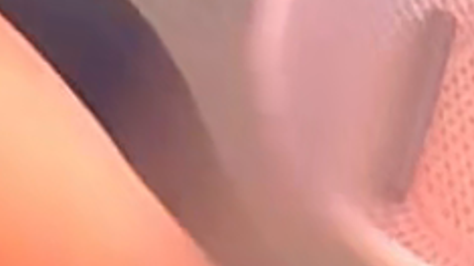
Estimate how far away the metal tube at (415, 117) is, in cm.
96.8
